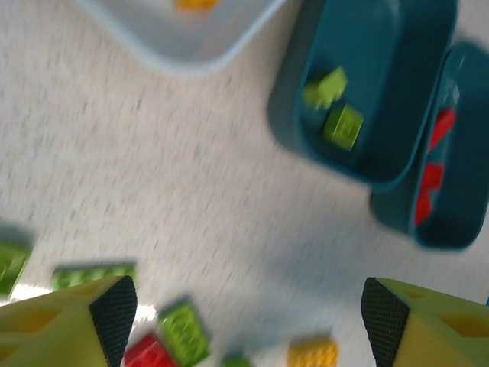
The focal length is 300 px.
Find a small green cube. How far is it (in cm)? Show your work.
Pixel: (344, 122)
Edges: (334, 143), (352, 108)
Span in the image = √((352 - 334)² + (143 - 108)²) = 39 px
Real span ≈ 4.2 cm
Distance from the camera = focal length × real span / span in the image = 300 × 4.2 / 39 = 32.3 cm
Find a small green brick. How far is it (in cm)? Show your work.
Pixel: (184, 336)
Edges: (166, 345), (201, 327)
Span in the image = √((201 - 166)² + (345 - 327)²) = 39 px
Real span ≈ 3.6 cm
Distance from the camera = focal length × real span / span in the image = 300 × 3.6 / 39 = 27.7 cm
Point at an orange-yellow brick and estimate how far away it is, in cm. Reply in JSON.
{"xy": [316, 352], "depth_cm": 35.2}
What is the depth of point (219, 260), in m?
0.300
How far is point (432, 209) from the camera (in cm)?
43.8
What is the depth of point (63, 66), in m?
0.221
